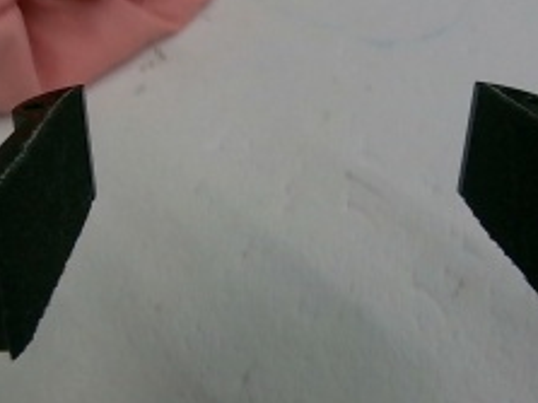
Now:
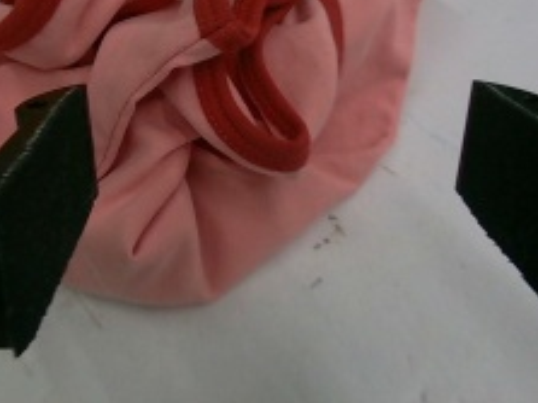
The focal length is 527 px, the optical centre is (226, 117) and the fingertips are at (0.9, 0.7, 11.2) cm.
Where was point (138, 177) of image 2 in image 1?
out of view
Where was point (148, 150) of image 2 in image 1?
out of view
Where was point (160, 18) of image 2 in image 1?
out of view
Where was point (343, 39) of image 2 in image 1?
out of view
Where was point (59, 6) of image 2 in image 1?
out of view
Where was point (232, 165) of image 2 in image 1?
out of view
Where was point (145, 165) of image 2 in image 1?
out of view
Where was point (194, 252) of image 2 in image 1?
[26, 55]
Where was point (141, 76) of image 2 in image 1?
out of view
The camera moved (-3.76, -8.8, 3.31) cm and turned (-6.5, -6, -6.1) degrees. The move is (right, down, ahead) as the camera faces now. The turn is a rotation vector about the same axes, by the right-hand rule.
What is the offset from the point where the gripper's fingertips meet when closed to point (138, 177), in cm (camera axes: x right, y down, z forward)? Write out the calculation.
Match in image 1: out of view, so can't triangulate
Estimated depth ≈ 15.2 cm
Right of the camera = (x - centre x) * depth / focal length = (138 - 226) * 15.2 / 527 = -2.5 cm
Down from the camera = (y - centre y) * depth / focal length = (177 - 117) * 15.2 / 527 = 1.7 cm
From the fingertips = (right, down, depth) - fingertips = (-2.5, 1.7, 15.2) - (0.9, 0.7, 11.2) = (-3.4, 1.0, 4.0) cm
Is that point where the fingertips would close? no
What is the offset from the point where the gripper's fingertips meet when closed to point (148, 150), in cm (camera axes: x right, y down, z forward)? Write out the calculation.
Match in image 1: out of view, so can't triangulate
Estimated depth ≈ 15.4 cm
Right of the camera = (x - centre x) * depth / focal length = (148 - 226) * 15.4 / 527 = -2.3 cm
Down from the camera = (y - centre y) * depth / focal length = (150 - 117) * 15.4 / 527 = 1.0 cm
From the fingertips = (right, down, depth) - fingertips = (-2.3, 1.0, 15.4) - (0.9, 0.7, 11.2) = (-3.2, 0.3, 4.2) cm
Is that point where the fingertips would close? no
